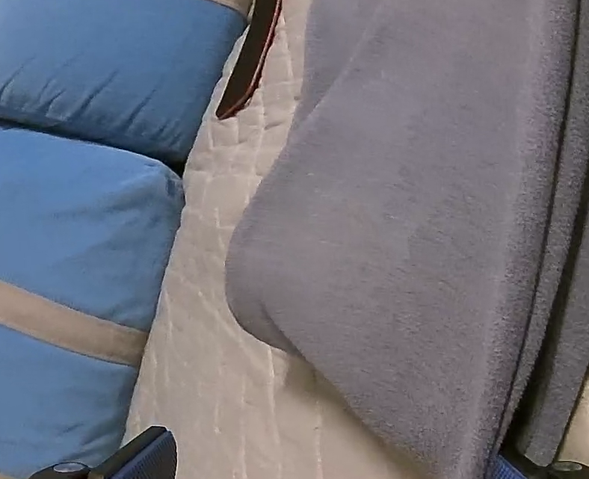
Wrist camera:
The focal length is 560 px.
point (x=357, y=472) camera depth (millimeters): 207
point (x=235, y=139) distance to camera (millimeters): 474
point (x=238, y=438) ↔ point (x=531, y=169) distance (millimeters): 244
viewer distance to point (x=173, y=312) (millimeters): 522
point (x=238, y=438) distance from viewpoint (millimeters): 312
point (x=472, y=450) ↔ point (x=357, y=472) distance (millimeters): 102
